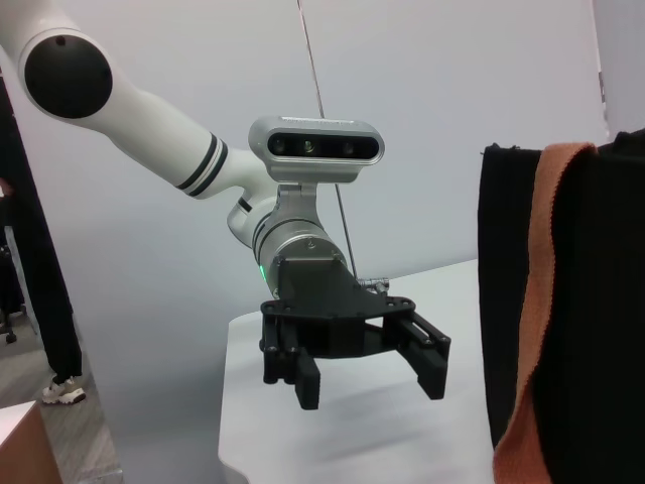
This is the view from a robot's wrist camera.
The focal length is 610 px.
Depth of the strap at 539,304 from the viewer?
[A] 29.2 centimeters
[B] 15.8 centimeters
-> A
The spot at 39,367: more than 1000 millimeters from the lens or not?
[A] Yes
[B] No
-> A
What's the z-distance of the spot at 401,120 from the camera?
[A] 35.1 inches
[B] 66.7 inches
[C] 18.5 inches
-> A
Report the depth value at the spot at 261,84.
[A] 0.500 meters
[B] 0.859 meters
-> B
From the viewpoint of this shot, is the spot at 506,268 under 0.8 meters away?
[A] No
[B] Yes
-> B
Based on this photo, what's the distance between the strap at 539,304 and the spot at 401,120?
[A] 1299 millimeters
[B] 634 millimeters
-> B
